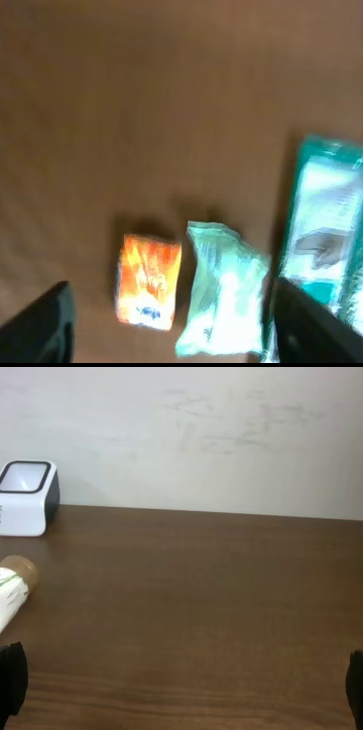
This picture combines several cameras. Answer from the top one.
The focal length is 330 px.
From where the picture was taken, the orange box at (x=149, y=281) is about 28.6 centimeters away.
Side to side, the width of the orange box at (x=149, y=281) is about 5.2 centimeters.
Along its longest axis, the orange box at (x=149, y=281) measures 8.0 centimeters.
